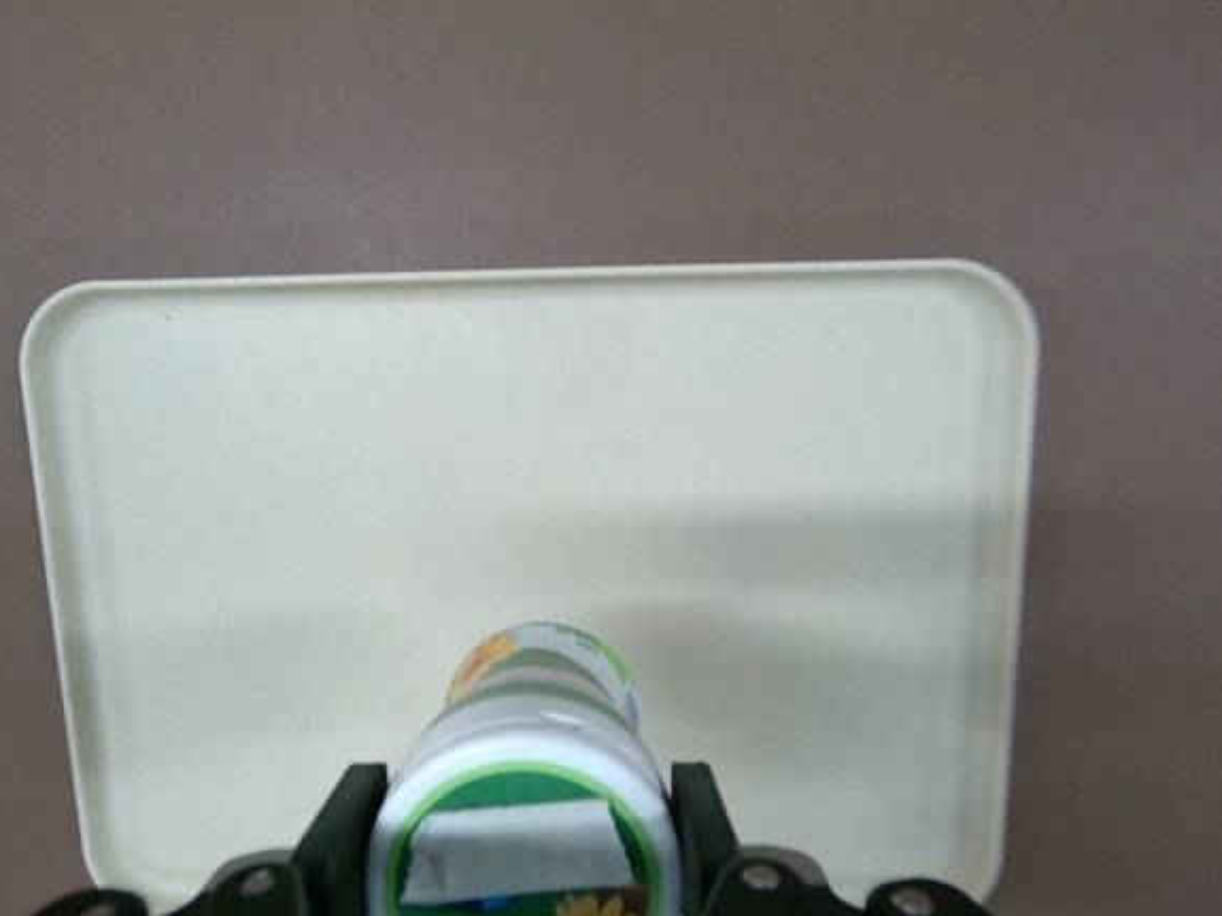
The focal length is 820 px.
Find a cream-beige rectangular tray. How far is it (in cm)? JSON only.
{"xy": [751, 472], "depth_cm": 32.0}
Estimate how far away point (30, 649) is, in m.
0.345
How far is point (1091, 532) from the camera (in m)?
0.320
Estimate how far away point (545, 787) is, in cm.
12.8
